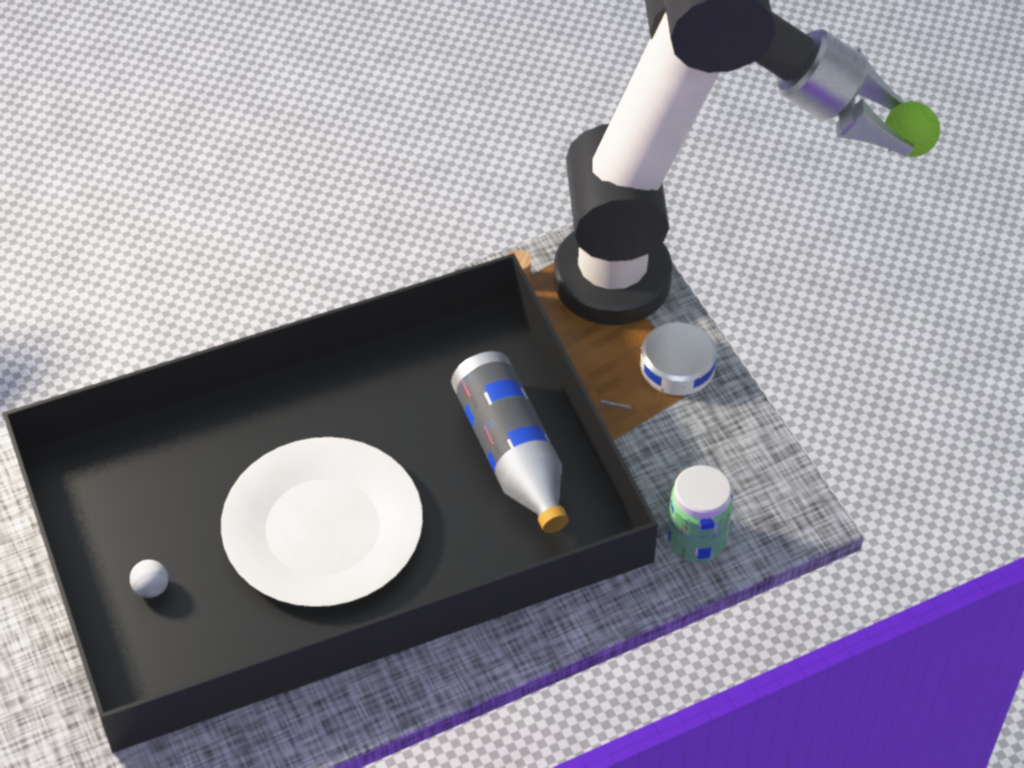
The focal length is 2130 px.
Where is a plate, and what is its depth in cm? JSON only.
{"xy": [321, 521], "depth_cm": 230.3}
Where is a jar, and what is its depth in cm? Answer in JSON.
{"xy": [700, 514], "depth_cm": 220.2}
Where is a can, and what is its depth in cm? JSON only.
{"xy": [678, 358], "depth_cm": 239.9}
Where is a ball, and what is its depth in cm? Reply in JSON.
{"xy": [149, 578], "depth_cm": 222.3}
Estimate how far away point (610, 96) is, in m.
3.913
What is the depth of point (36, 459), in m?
2.358
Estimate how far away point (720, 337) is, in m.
2.462
